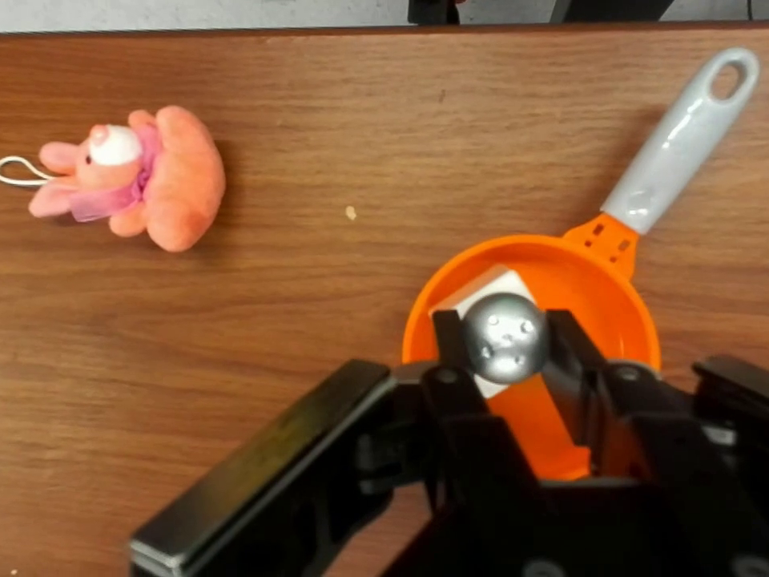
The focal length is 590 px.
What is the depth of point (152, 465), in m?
0.261
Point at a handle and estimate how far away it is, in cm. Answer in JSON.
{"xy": [698, 119], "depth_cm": 18.8}
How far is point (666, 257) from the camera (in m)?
0.229
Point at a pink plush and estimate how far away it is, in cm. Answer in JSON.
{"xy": [143, 173], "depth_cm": 23.0}
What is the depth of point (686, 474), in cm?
9.0
